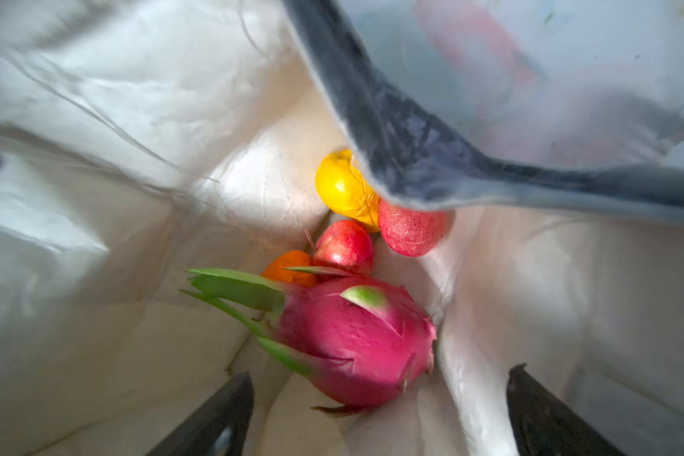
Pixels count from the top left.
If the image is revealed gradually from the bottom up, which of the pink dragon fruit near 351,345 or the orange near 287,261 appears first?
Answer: the pink dragon fruit
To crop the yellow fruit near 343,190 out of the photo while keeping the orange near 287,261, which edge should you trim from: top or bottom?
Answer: top
